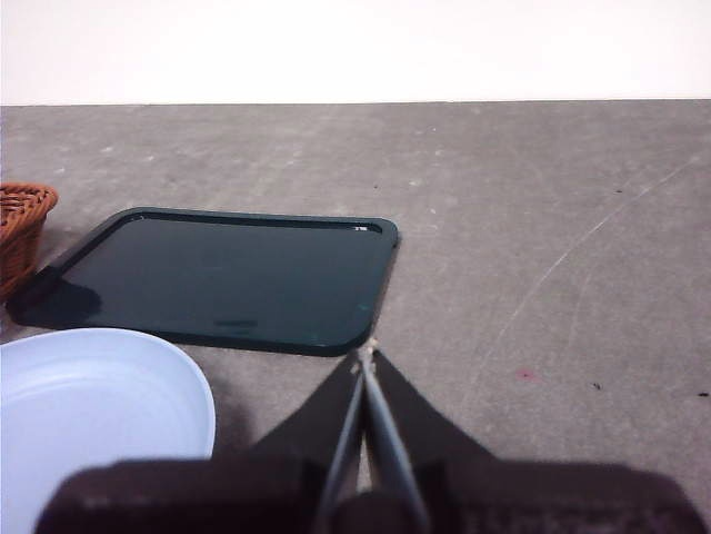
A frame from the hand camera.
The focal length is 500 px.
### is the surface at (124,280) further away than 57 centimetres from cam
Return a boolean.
False

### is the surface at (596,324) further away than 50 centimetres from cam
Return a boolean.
False

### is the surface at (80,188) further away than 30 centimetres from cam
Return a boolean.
True

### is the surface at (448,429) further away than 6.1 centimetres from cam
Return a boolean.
True

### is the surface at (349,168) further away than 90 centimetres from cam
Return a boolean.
False

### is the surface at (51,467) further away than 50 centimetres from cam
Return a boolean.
False

